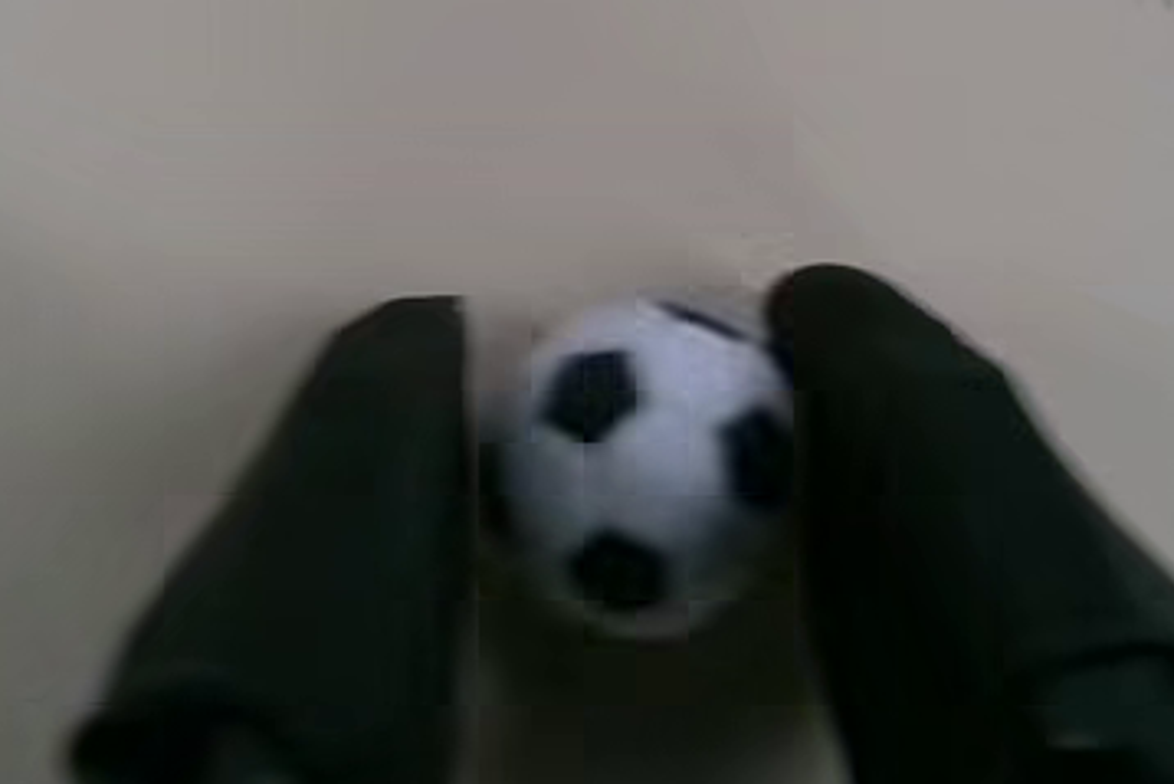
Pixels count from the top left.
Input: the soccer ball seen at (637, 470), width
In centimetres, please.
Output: 1.9
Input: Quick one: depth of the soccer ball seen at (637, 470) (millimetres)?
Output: 79
